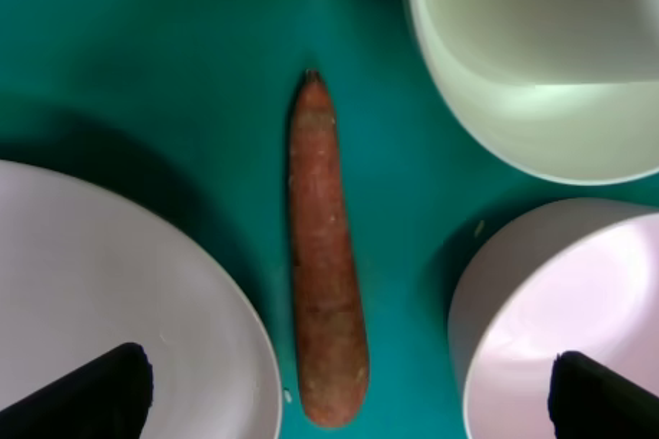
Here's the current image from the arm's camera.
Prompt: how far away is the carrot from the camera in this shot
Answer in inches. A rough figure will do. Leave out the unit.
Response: 7

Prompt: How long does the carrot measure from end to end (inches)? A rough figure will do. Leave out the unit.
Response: 5

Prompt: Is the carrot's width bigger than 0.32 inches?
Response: Yes

